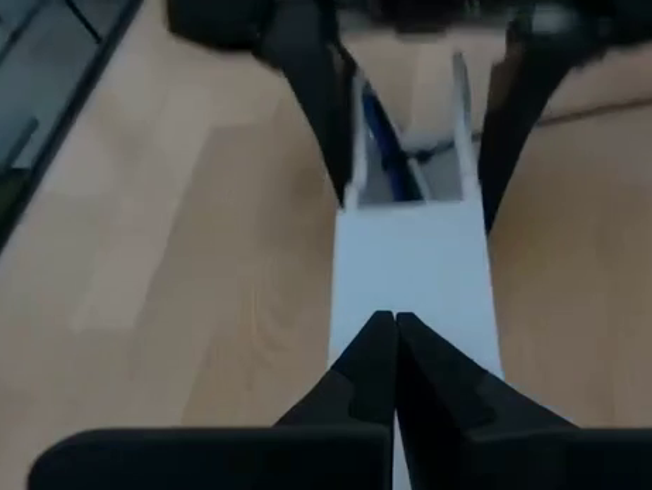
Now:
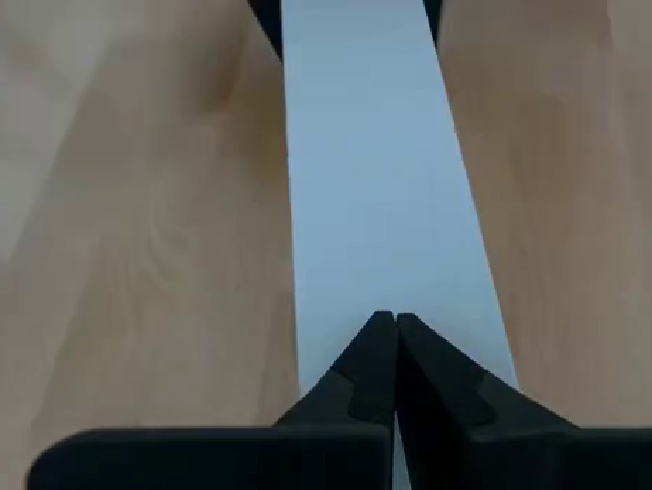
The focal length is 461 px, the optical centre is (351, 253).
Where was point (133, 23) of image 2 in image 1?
[268, 173]
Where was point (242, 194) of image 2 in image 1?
hidden
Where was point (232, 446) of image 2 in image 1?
on the gripper
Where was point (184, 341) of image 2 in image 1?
hidden
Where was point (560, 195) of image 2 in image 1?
out of view
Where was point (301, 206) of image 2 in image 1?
hidden
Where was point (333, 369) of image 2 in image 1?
on the gripper
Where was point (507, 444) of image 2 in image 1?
on the gripper
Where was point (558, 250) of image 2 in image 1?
out of view
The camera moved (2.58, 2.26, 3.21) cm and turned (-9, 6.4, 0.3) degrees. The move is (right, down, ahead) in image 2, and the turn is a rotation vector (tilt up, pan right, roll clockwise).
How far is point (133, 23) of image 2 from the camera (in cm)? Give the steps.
Same point in image 1: (268, 173)
Lens distortion: small
Without the rotation = (268, 173) rotated by (9, -6.4, -0.3) degrees = (208, 93)
Parallax in x = 208 - 133 = 75 px
Pixels from centre = 208 - 351 = -143 px
Depth = (focal length × move right - pixels from centre × move ahead) / parallax = (461 × 2.58 - (-143) × 3.21) / 75 = (1189.38 - (-459.03)) / 75 = 1648.41 / 75 = 22.0 cm
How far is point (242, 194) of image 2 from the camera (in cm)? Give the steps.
Same point in image 1: hidden, so can't triangulate
Depth by eye ≈ 17.0 cm
